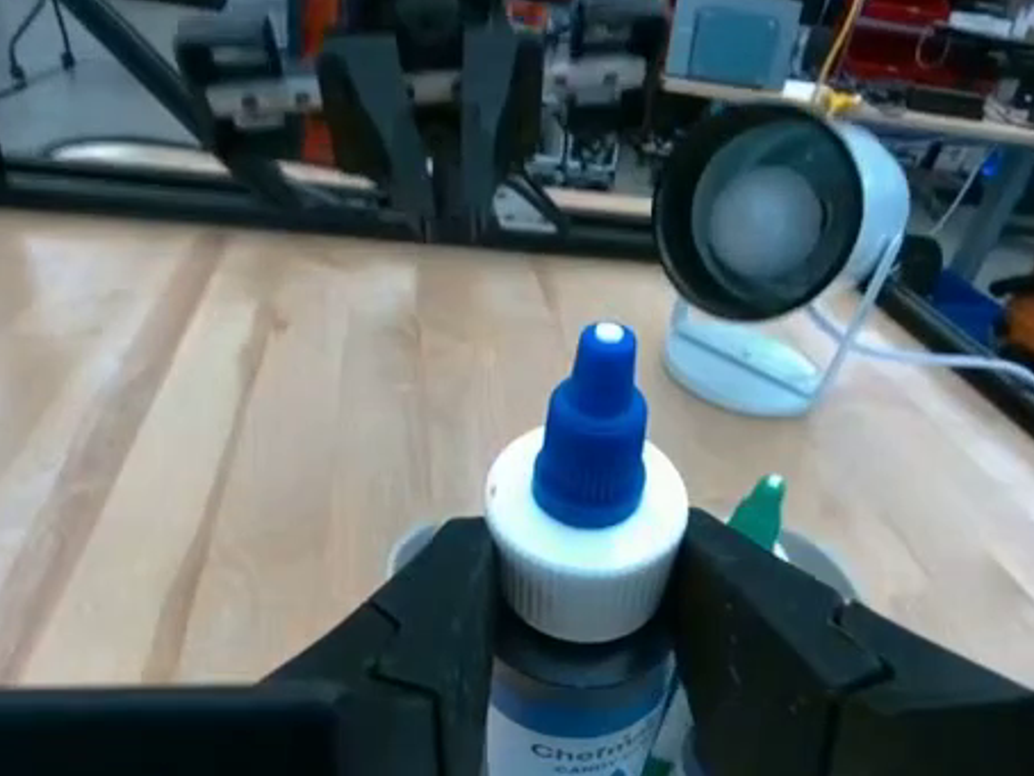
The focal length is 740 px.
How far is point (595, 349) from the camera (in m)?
0.083
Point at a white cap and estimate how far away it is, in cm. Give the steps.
Pixel: (584, 576)
Edges: (487, 525), (674, 552)
Size in pixels = √((674 − 487)² + (552 − 525)²) = 189 px
Actual size ≈ 2.3 cm
Depth = focal length × actual size / size in pixels = 740 × 2.3 / 189 = 9.0 cm
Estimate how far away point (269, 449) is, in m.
0.360
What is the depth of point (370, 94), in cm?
25.5
